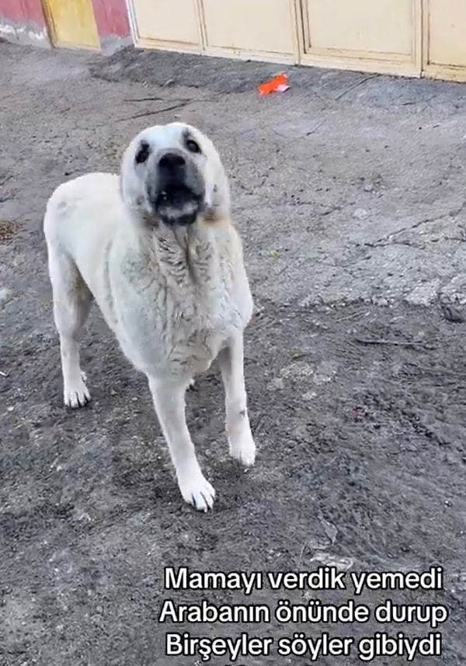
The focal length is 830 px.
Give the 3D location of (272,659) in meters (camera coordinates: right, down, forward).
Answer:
(0.10, 0.85, 2.15)

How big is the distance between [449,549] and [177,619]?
0.79 meters

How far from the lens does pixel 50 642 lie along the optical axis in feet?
7.44

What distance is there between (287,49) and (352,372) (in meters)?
3.88

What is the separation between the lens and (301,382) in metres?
3.07

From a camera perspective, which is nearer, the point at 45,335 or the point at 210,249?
the point at 210,249

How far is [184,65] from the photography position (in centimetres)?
664

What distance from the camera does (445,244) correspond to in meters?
3.76

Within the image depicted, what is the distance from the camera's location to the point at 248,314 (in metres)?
2.42

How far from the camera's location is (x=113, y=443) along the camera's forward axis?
2924 mm

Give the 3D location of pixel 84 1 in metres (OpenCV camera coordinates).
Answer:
(-1.31, -2.93, 7.33)

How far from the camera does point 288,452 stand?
2.77 m

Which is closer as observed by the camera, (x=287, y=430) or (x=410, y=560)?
(x=410, y=560)

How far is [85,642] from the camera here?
2.25 m

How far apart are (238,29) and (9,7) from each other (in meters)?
2.83

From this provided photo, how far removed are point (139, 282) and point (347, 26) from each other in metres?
4.26

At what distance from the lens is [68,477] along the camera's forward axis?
2814mm

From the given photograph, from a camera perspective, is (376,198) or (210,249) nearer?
(210,249)

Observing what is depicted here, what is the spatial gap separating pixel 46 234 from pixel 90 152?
261 cm

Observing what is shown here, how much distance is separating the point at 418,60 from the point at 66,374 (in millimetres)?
3719

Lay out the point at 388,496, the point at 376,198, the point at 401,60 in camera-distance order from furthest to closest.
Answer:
the point at 401,60 → the point at 376,198 → the point at 388,496

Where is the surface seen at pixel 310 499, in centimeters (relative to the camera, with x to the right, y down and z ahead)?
(24, 52, 258)

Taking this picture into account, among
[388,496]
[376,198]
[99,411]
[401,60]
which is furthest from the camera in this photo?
[401,60]
